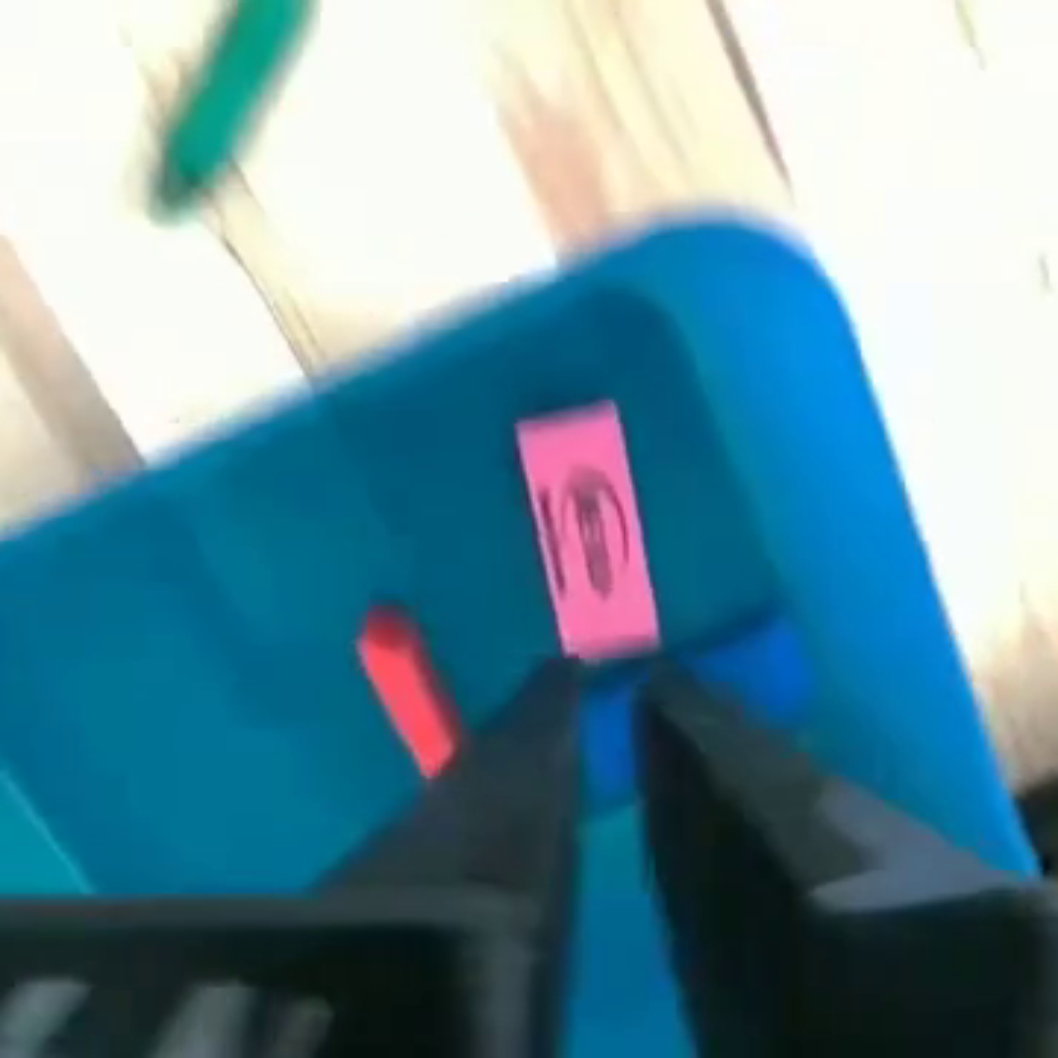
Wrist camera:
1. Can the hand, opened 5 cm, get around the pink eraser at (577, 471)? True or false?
true
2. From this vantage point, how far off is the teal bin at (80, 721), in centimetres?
20.1 cm
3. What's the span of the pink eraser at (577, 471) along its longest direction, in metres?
0.049 m
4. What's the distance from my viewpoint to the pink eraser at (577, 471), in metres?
0.182 m
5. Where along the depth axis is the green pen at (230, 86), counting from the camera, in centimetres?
16.0 cm
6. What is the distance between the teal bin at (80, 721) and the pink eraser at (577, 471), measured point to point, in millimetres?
118 mm
